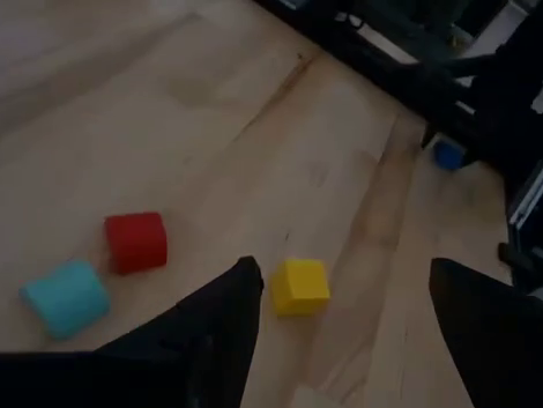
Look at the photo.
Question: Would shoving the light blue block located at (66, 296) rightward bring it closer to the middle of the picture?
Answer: yes

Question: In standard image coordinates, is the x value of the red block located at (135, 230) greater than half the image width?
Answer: no

